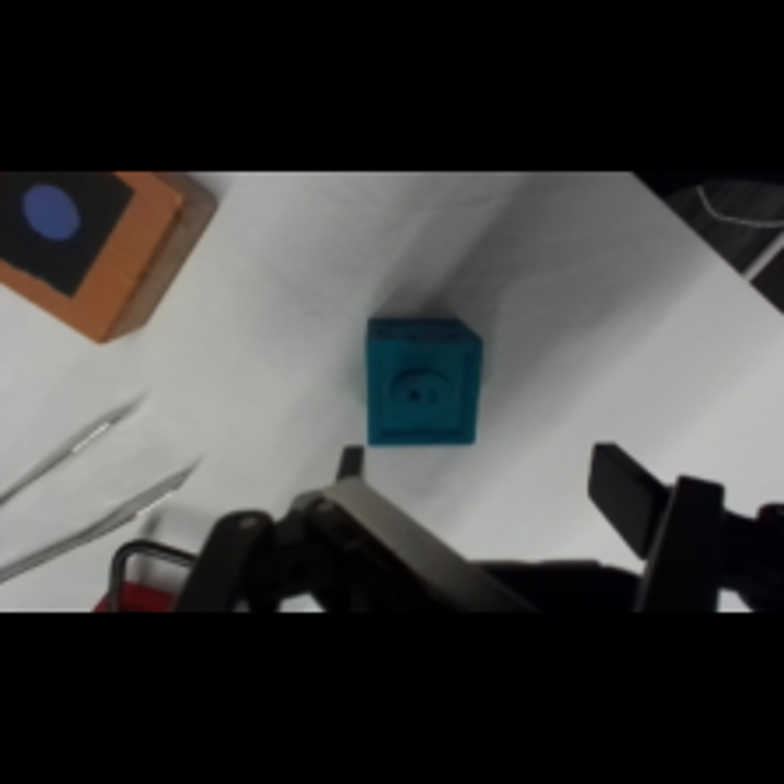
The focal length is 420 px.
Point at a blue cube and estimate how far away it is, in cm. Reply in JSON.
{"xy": [421, 376], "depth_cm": 20.6}
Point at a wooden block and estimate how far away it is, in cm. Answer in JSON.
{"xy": [96, 250], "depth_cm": 19.2}
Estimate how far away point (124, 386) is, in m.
0.252
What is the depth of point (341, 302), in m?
0.243
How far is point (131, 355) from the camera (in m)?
0.246
